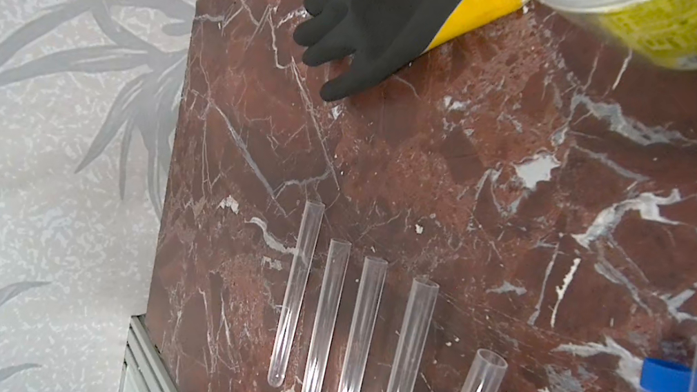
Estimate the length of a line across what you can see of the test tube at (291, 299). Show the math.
True size ≈ 15.3 cm
Edge pixels: (272, 385), (315, 201)
Apparent size = sqrt((315 - 272)^2 + (385 - 201)^2) = 189 px
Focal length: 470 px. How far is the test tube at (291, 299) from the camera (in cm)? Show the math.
Distance = focal length * true size / apparent size = 470 * 15.3 / 189 = 38.0 cm
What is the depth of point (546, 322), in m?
0.218
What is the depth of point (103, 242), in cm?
70.3
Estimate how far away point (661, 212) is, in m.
0.185
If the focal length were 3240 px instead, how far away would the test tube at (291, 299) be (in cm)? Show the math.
Distance = focal length * true size / apparent size = 3240 * 15.3 / 189 = 262.3 cm
